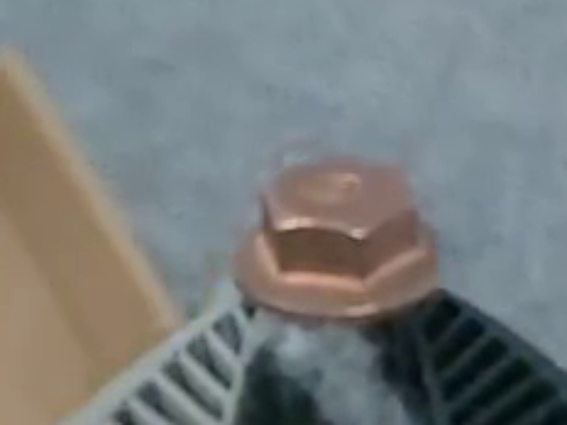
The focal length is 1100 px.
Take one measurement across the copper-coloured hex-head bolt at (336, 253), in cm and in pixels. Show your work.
Actual span ~ 1.7 cm
Edges: (336, 159), (336, 318)
Span in the image = 318 - 159 = 159 px
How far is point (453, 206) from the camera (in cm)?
38.2
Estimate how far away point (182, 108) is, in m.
0.365
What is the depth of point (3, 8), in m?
0.368
